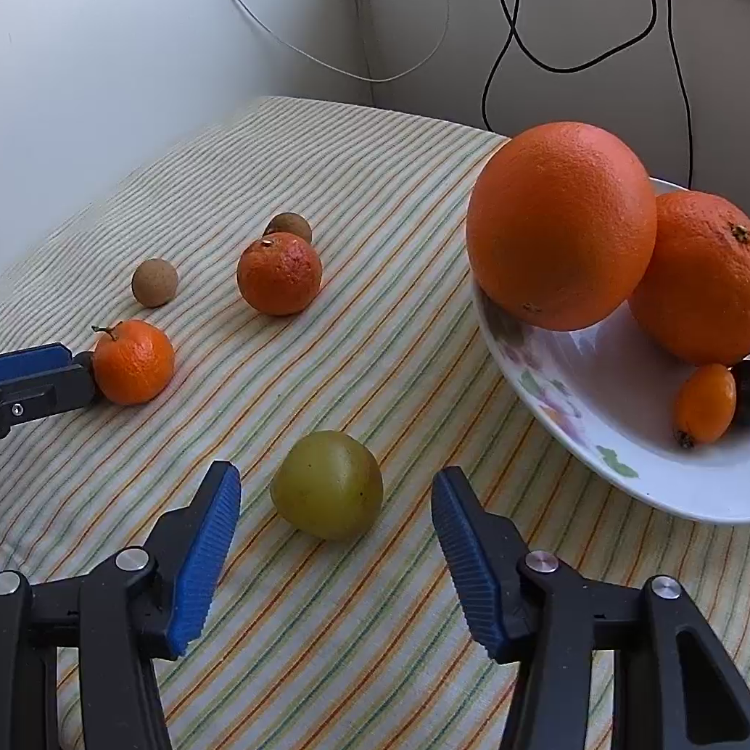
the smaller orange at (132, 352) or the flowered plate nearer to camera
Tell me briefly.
The flowered plate, it seems.
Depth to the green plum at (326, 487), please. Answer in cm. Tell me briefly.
The green plum at (326, 487) sits about 11.9 centimetres away.
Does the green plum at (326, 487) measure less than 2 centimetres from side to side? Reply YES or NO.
NO
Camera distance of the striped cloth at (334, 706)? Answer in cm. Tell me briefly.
It's about 10.1 centimetres away.
